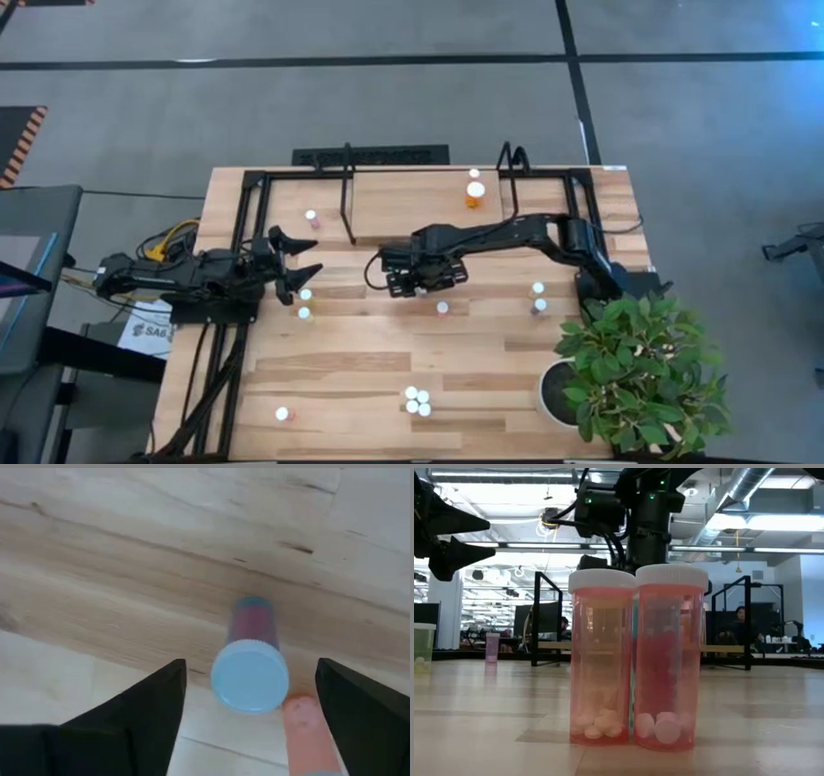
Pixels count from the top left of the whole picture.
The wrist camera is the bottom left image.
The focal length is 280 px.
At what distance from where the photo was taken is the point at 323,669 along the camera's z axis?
0.314ft

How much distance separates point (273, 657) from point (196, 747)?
0.14 metres

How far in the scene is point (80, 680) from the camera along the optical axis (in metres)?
0.20

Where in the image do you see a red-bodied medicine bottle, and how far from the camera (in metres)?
[249, 658], 0.096 metres

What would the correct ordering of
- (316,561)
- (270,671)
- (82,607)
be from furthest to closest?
(82,607)
(316,561)
(270,671)

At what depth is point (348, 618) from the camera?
0.478 feet

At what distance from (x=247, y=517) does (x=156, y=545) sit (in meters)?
0.05

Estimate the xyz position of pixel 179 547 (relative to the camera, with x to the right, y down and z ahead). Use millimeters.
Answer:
(-13, -40, 149)

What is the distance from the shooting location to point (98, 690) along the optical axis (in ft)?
0.65

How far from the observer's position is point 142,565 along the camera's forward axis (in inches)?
6.17

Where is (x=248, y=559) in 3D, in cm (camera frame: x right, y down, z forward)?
(2.3, -3.2, 14.4)

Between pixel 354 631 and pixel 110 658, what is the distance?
15.1 centimetres

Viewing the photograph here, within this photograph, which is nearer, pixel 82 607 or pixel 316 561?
pixel 316 561

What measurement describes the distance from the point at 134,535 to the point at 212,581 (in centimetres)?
4.8

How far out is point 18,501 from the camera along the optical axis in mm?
156

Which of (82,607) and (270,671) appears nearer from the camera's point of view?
(270,671)

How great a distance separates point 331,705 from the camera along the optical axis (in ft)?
0.29

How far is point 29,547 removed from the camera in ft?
0.54
